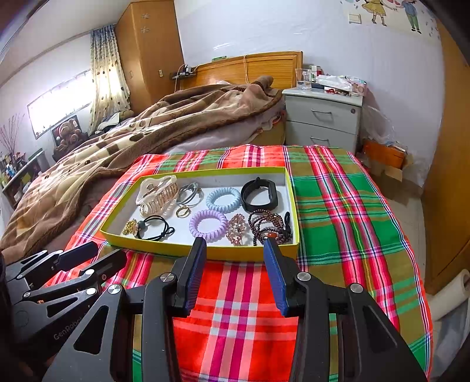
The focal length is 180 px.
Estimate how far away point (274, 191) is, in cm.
25.8
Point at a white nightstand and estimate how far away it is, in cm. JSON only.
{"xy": [322, 118], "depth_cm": 73.1}
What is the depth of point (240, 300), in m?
0.16
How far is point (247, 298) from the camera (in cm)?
16.3
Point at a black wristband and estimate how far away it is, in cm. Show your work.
Pixel: (253, 184)
Endpoints: (241, 195), (276, 193)
Size in pixels = √((276 − 241)² + (195 − 193)²) = 35 px
Actual size ≈ 5.2 cm
Depth = focal length × actual size ÷ size in pixels = 180 × 5.2 ÷ 35 = 26.7 cm
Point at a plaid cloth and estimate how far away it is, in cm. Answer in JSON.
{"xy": [235, 336], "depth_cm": 13.3}
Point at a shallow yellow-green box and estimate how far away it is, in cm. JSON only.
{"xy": [176, 244], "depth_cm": 18.9}
